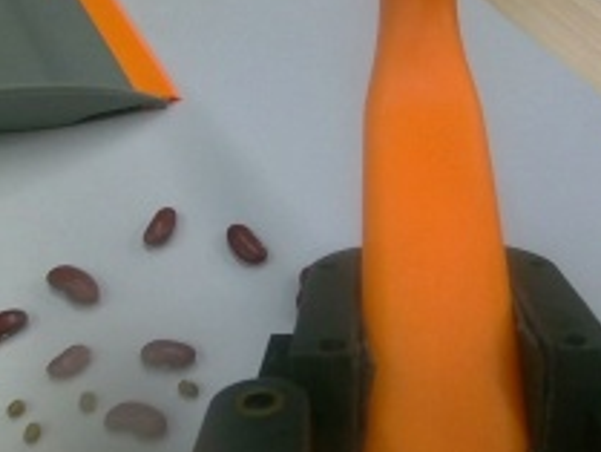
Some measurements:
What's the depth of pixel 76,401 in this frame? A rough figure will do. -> It's 7 inches away.
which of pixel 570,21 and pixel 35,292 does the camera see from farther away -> Pixel 570,21, it's more distant.
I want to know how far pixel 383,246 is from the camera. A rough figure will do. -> Estimated at 3 inches.
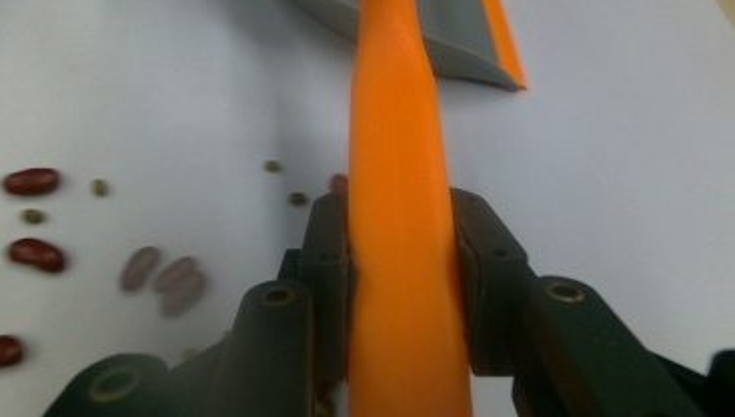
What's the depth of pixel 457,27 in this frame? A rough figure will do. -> It's 8 inches away.
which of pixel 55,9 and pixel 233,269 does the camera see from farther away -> Pixel 55,9, it's more distant.
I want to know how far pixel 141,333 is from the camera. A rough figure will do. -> Estimated at 5 inches.
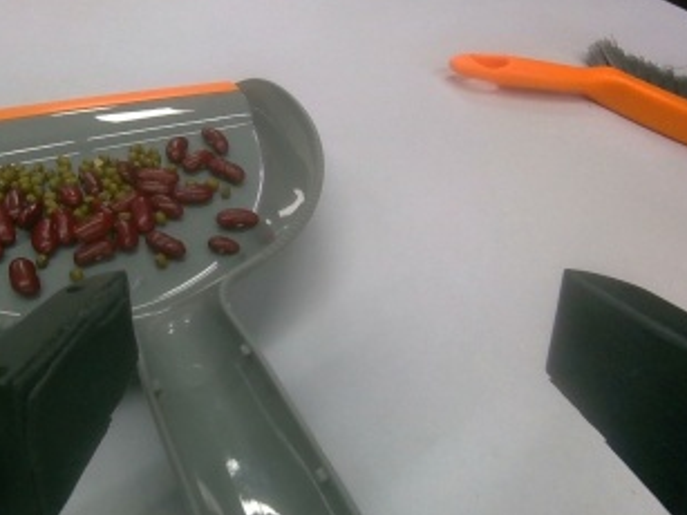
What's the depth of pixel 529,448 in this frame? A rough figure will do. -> It's 6 inches away.
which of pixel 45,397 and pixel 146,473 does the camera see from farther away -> Pixel 146,473, it's more distant.
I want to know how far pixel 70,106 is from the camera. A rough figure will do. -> Estimated at 8 inches.
